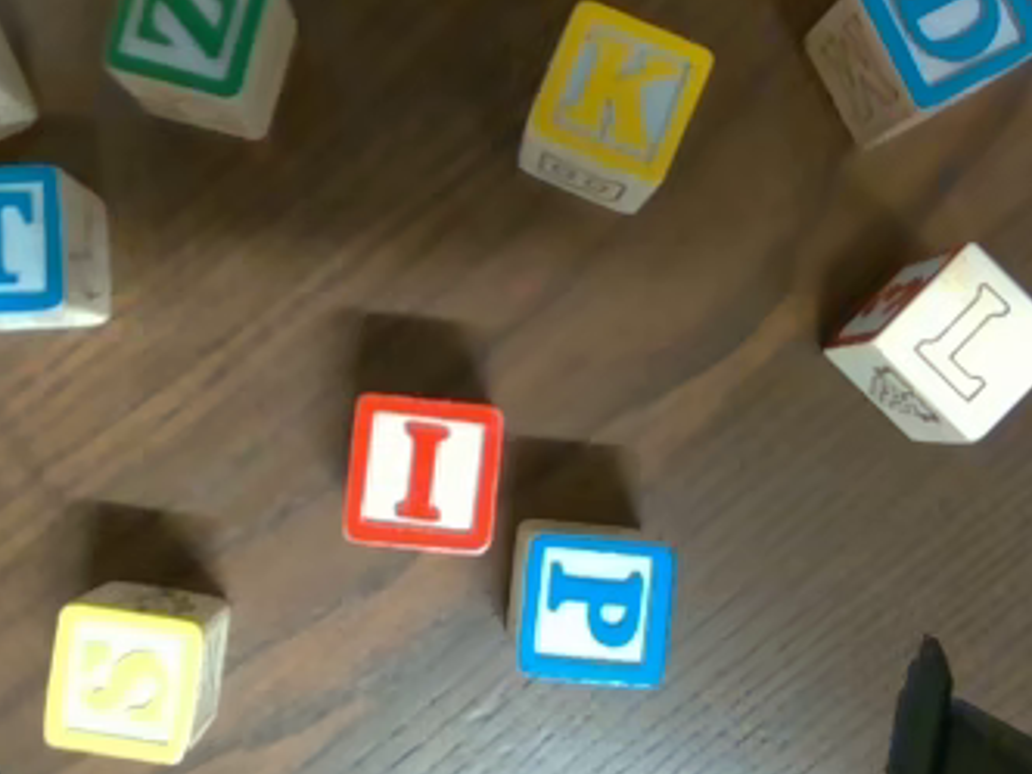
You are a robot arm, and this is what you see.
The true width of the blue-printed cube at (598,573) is 3.2 centimetres.
